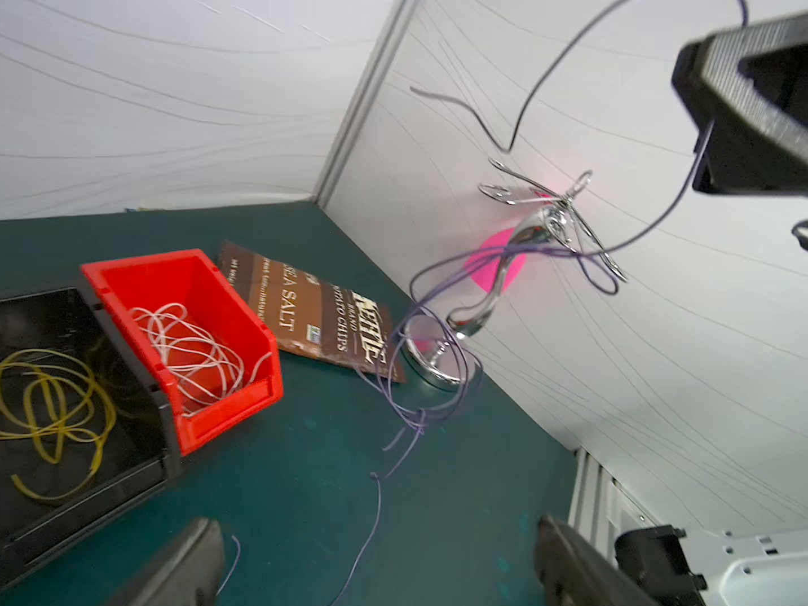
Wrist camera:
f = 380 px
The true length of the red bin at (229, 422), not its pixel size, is 7.3 in.
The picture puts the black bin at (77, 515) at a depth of 10.2 in.
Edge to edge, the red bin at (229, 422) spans 4.7 in.
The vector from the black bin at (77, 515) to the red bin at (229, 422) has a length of 5.0 in.
